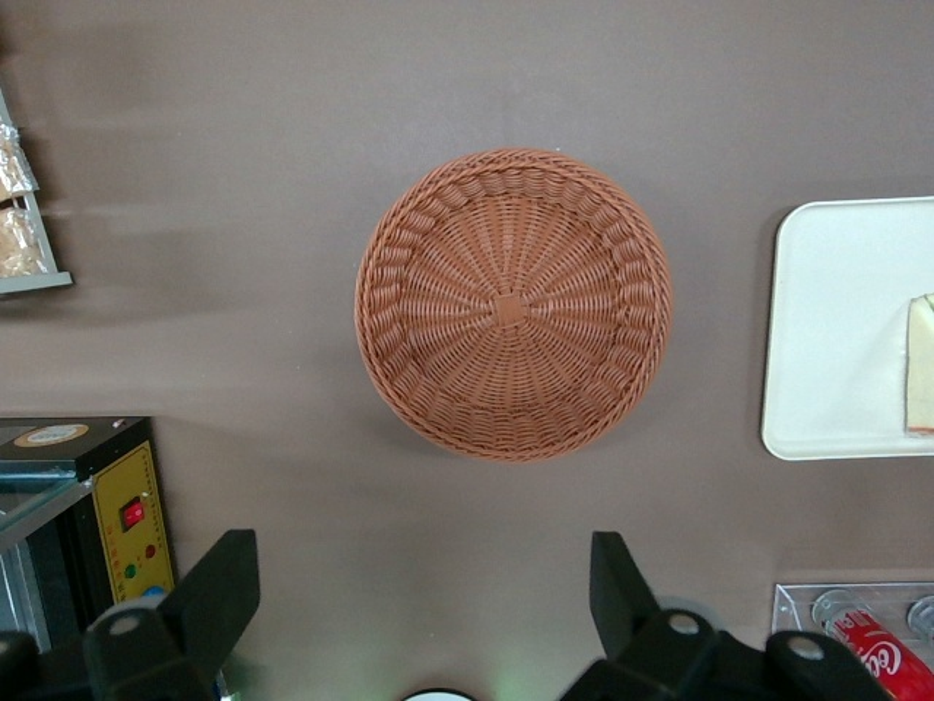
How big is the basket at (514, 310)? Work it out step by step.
Physical size ≈ 28.8 cm
Edge pixels: (356, 305), (670, 305)
Size in pixels = 670 - 356 = 314 px
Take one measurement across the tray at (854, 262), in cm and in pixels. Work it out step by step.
Physical size ≈ 26.7 cm
Edge pixels: (847, 202), (847, 457)
Size in pixels = 457 - 202 = 255 px
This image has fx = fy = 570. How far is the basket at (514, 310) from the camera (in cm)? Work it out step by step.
Distance = focal length × physical size / size in pixels = 570 × 28.8 / 314 = 52.3 cm
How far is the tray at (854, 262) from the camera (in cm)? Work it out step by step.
Distance = focal length × physical size / size in pixels = 570 × 26.7 / 255 = 59.7 cm
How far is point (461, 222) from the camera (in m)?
0.547
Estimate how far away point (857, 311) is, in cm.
56.8
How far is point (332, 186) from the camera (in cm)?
55.5
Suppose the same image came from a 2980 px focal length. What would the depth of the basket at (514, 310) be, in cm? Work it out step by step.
Distance = focal length × physical size / size in pixels = 2980 × 28.8 / 314 = 273.3 cm
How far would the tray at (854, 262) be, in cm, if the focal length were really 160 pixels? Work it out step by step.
Distance = focal length × physical size / size in pixels = 160 × 26.7 / 255 = 16.8 cm
